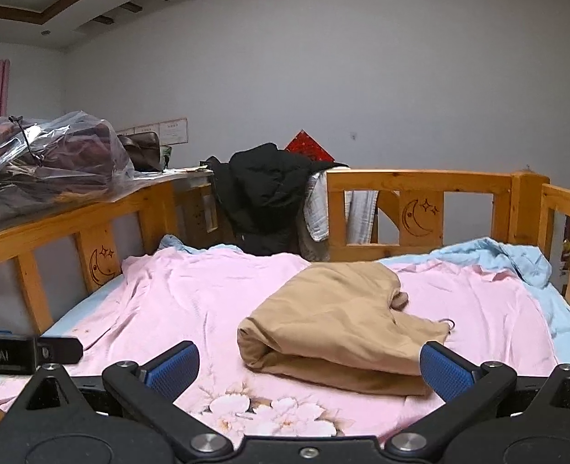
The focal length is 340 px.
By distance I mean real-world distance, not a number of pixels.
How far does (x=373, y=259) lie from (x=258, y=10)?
237.3 centimetres

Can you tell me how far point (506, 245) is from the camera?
70.6 centimetres

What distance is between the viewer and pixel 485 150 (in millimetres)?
2076

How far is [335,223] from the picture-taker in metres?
0.897

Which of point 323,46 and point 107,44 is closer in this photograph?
point 323,46

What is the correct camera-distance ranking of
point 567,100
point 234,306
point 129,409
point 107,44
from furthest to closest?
point 107,44 > point 567,100 > point 234,306 > point 129,409

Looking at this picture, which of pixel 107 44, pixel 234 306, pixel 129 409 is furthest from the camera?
pixel 107 44

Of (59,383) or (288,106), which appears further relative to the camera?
(288,106)

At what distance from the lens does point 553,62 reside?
5.704 feet

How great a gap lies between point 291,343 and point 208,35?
109.58 inches

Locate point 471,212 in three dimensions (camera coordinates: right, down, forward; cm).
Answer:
(130.5, -15.8, 215.5)

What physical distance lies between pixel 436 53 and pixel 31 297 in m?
2.582

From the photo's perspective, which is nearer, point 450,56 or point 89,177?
point 89,177

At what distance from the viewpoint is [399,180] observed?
0.826 m

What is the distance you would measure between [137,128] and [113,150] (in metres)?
2.443

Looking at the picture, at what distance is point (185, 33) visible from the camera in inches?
98.75

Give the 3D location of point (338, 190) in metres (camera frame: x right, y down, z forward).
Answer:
(0.137, -0.107, 0.874)

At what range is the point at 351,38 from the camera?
2187 mm

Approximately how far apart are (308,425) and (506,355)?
0.303 metres

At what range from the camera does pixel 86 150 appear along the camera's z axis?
2.076 feet

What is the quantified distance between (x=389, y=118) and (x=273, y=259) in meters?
1.811

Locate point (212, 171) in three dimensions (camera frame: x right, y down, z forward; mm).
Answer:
(-262, -218, 1202)

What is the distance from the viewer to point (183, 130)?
2.713 metres
